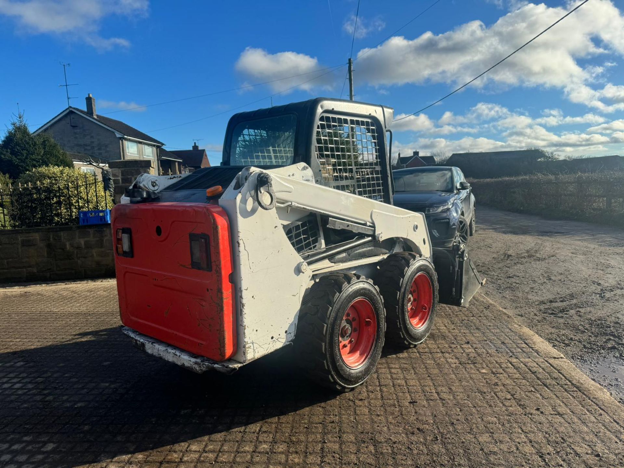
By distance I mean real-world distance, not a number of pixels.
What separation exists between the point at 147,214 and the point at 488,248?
912 centimetres

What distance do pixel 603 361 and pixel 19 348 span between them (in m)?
6.31

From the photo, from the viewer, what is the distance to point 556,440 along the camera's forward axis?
9.05ft

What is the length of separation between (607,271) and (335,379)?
22.4 feet

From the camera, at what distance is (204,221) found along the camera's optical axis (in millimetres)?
2689

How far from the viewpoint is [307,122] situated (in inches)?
144

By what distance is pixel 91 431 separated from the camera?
3061 millimetres

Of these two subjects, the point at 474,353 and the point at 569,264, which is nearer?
the point at 474,353

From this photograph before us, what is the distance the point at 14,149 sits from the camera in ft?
67.6

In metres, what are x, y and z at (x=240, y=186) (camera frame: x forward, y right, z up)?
(2.76, -0.47, 0.31)

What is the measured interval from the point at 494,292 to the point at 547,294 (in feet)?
2.46

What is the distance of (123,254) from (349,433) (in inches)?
89.6

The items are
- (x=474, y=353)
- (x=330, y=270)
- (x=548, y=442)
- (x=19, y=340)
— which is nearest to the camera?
(x=548, y=442)

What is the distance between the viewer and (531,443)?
2.74m

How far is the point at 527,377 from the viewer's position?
144 inches

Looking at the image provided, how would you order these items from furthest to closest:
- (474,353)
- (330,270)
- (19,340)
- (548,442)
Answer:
(19,340), (474,353), (330,270), (548,442)

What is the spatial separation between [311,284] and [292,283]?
0.93 ft

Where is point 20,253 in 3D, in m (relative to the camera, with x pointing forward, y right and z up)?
(8.10, -5.65, -0.38)

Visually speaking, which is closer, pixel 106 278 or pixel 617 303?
pixel 617 303

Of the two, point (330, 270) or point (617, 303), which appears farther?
point (617, 303)

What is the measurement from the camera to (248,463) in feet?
8.63

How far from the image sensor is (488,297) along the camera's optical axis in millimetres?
6488

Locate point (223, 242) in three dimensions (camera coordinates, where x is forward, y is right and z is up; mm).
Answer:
(2668, -564, -53)
